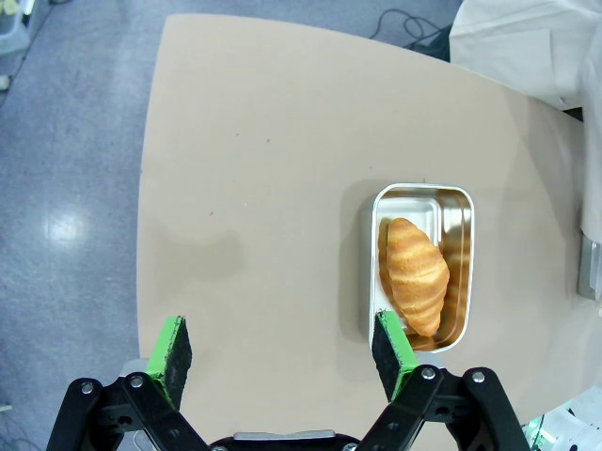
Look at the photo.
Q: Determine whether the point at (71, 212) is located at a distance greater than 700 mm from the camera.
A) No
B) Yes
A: B) Yes
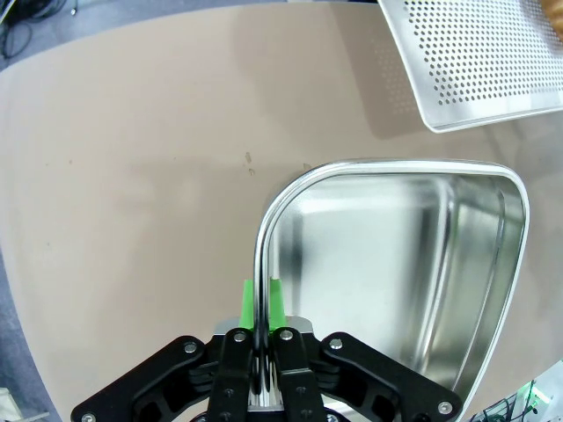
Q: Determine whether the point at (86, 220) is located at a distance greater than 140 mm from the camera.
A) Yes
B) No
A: A) Yes
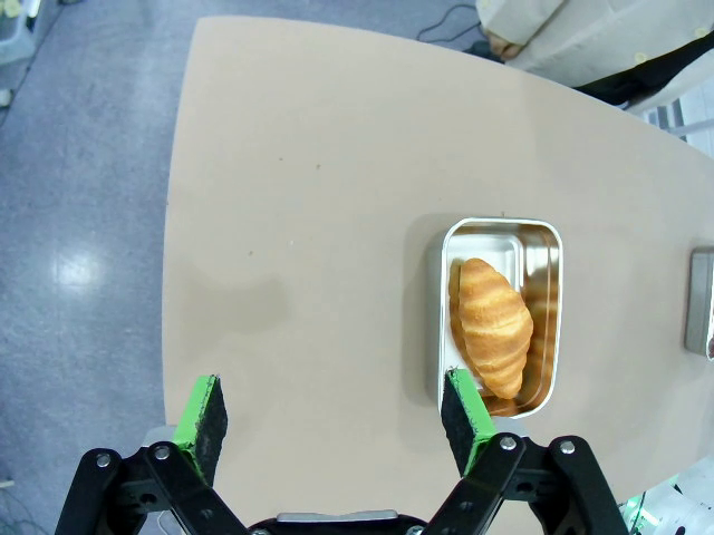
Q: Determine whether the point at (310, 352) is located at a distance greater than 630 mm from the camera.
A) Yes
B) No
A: B) No
